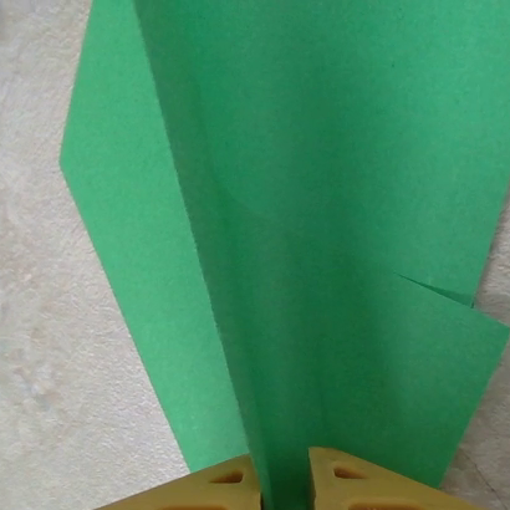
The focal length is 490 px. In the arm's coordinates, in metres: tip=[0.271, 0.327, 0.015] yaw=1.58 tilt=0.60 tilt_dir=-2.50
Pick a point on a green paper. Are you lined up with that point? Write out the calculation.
Green paper: at (285, 330)
Spot straight below the gripper: (290, 472)
Offset right in the image ≈ -0.002 m
Offset up in the image ≈ 0.028 m
Image right, in the arm's axes = (cos(yaw), sin(yaw)) = (cos(1.58), sin(1.58)) = (-0.009, 1.000)
Image up, in the arm's axes = (-sin(yaw), cos(yaw)) = (-1.000, -0.009)
Move = offset right × image right + offset up × image up = -0.002 × (-0.009, 1.000) + 0.028 × (-1.000, -0.009) = (-0.028, -0.002) m
New position = tip + move = (0.271, 0.327) + (-0.028, -0.002) = (0.243, 0.325) m
Length of the move = √((-0.028)² + (-0.002)²) = 0.028 m
Lined up (within 0.02 m)? 0.028 ≥ 0.02, so no
